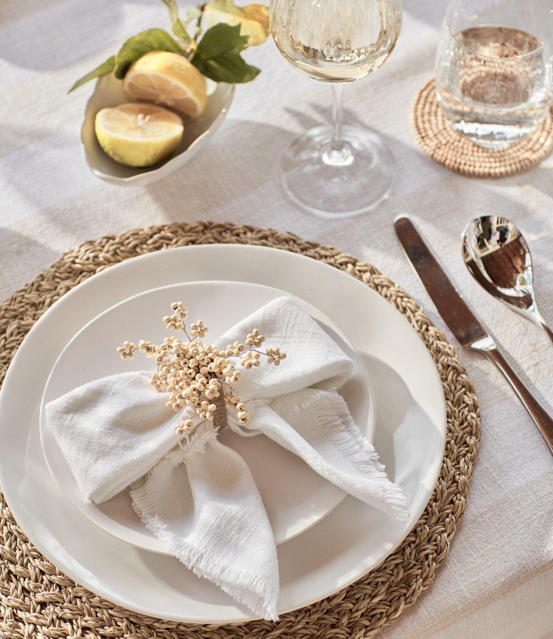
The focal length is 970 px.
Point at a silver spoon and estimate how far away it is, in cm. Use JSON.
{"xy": [502, 264], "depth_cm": 68.6}
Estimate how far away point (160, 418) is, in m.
0.566
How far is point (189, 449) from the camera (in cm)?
55.7
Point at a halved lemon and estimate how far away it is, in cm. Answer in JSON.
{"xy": [138, 133], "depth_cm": 70.1}
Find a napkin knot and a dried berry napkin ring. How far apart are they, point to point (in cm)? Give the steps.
Napkin knot: at (209, 468), depth ≈ 55.6 cm
Dried berry napkin ring: at (201, 369), depth ≈ 55.6 cm
Offset in the image plane ≈ 5.7 cm
Depth offset = 55.6 − 55.6 = 0.0 cm
Total distance = √(offset in the image plane² + depth offset²) = √(5.7² + 0.0²) = 5.7 cm
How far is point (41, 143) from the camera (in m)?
0.775
